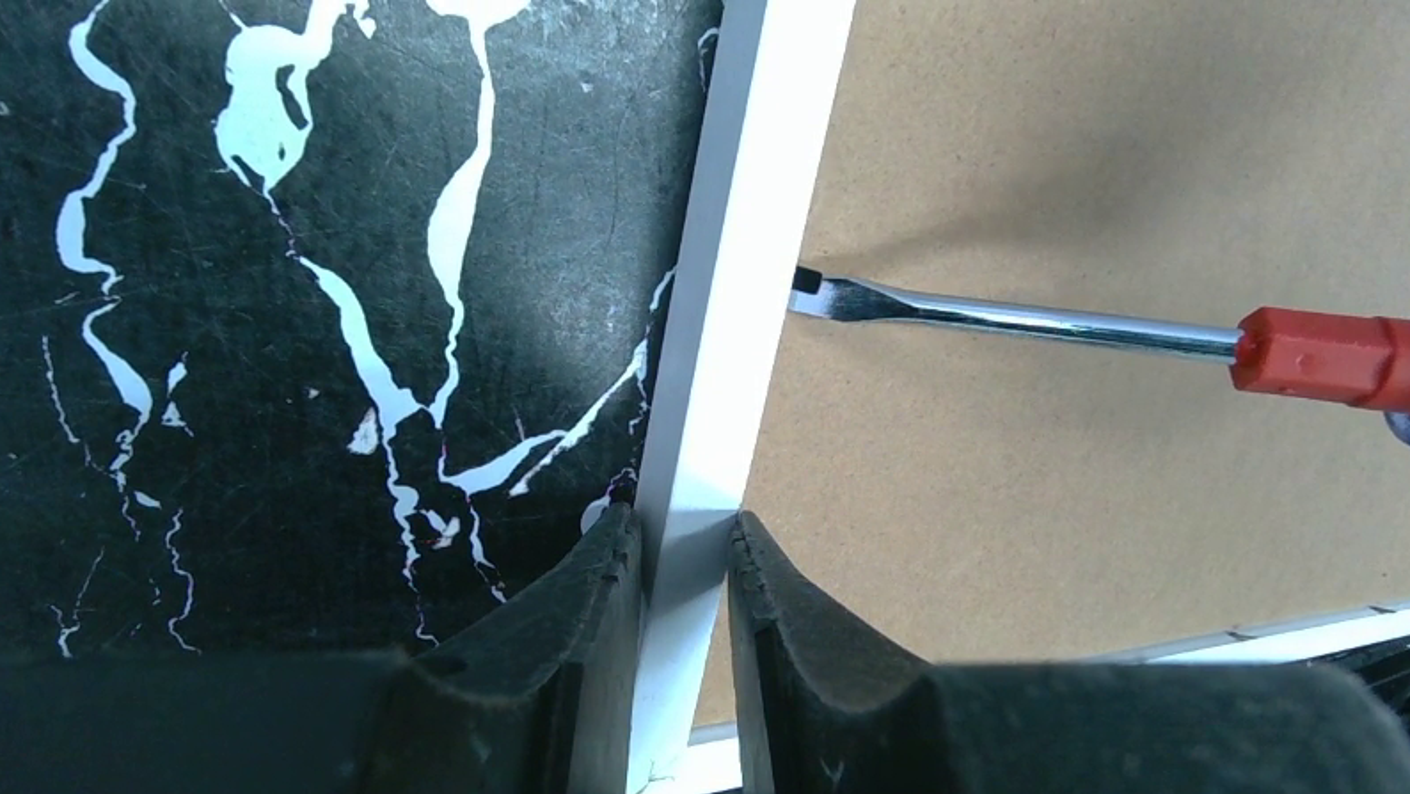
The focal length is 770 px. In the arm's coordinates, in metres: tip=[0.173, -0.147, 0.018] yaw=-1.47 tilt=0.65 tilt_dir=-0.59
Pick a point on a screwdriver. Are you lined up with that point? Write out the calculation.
Screwdriver: at (1370, 363)
Going straight down, the gripper lands at: (682, 524)
Offset right in the picture ~ 0.080 m
Offset up in the picture ~ 0.041 m
Picture right, in the arm's axes = (cos(yaw), sin(yaw)) = (cos(-1.47), sin(-1.47)) = (0.101, -0.995)
Picture up, in the arm's axes = (-sin(yaw), cos(yaw)) = (0.995, 0.101)
Move = offset right * picture right + offset up * picture up = 0.080 * (0.101, -0.995) + 0.041 * (0.995, 0.101) = (0.049, -0.075) m
Target = tip + move = (0.173, -0.147) + (0.049, -0.075) = (0.222, -0.222) m
Distance to move = sqrt(0.049**2 + (-0.075)**2) = 0.090 m
Lined up (within 0.02 m)? 0.090 >= 0.02, so no
